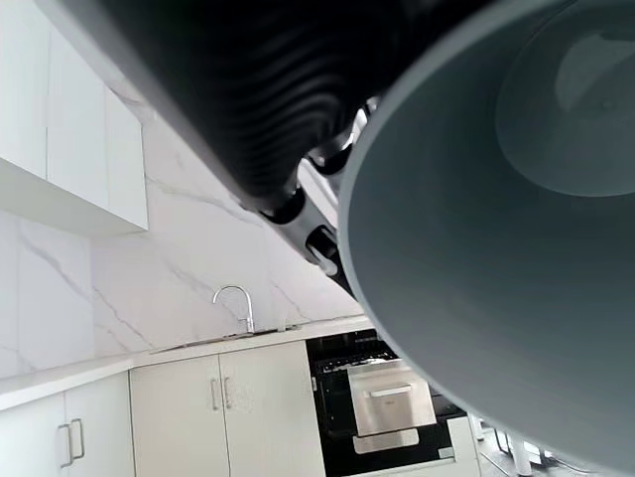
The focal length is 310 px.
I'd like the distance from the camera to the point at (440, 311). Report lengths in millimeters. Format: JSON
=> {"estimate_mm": 124}
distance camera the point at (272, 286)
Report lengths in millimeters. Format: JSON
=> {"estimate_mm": 1483}
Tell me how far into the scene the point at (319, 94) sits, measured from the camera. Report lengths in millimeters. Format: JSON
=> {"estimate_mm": 70}
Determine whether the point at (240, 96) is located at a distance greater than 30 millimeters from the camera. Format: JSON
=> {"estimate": true}
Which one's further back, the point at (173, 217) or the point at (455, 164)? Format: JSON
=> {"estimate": "point at (173, 217)"}
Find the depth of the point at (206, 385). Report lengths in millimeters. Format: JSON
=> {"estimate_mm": 1392}
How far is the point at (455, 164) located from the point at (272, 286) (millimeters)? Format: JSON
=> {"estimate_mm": 1389}
